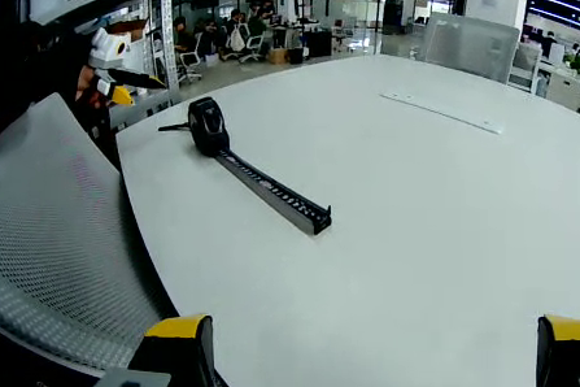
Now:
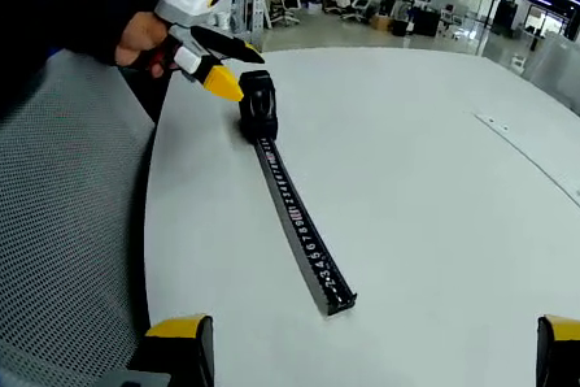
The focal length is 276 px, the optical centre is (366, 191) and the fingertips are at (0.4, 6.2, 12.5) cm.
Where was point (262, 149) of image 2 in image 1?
[223, 158]
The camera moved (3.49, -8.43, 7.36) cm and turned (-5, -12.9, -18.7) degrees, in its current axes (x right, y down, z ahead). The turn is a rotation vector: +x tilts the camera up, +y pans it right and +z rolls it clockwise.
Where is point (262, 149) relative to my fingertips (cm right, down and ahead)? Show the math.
Same point in image 1: (223, 158)
Lens distortion: too large to triangulate
Estimated depth: about 32.2 cm
Right of the camera: about -12.9 cm
Down from the camera: about -5.2 cm
From the fingertips = (right, down, depth) - fingertips = (-12.9, -5.2, 32.2) - (0.4, 6.2, 12.5) = (-13.3, -11.4, 19.7) cm
Between the fingers? no
